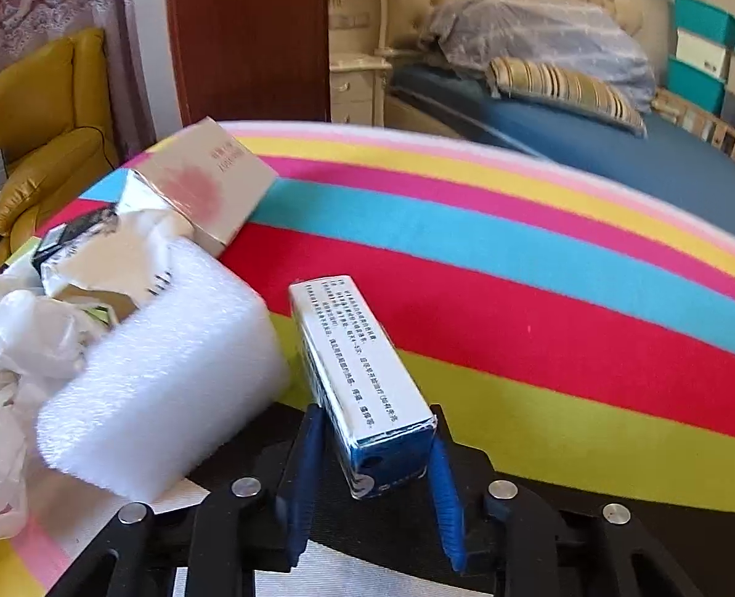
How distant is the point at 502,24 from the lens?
1.183m

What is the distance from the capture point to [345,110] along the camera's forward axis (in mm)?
1507

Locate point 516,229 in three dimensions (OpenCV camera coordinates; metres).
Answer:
(0.100, -0.047, 0.239)

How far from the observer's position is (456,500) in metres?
0.074

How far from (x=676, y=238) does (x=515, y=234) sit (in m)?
0.171

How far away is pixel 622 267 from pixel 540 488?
17.1 cm

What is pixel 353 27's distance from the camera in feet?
4.898

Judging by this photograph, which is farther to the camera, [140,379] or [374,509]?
[374,509]

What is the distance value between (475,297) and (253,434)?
0.413 feet

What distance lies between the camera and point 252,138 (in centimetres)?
37.7

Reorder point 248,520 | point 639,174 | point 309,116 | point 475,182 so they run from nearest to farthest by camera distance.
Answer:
point 248,520 → point 475,182 → point 309,116 → point 639,174

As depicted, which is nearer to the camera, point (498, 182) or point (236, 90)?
point (498, 182)

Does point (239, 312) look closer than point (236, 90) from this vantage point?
Yes

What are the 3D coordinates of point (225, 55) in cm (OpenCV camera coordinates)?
(-23.6, -40.8, 50.7)

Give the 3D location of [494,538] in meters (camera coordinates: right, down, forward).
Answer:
(0.026, 0.049, 0.063)

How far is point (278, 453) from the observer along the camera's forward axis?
0.297 feet

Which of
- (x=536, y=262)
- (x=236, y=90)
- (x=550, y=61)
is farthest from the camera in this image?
(x=550, y=61)

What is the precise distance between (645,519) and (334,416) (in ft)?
0.427

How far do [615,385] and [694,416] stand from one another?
53 mm

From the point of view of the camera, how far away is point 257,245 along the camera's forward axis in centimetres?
22.6

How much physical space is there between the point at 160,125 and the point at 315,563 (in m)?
1.613

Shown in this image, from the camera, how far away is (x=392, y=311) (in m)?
0.184

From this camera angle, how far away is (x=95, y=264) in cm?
13.1
